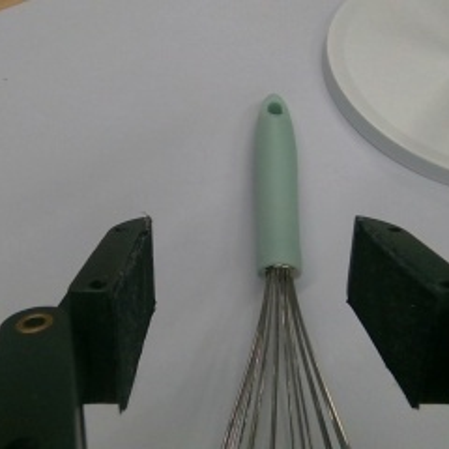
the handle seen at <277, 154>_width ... 2.1 cm
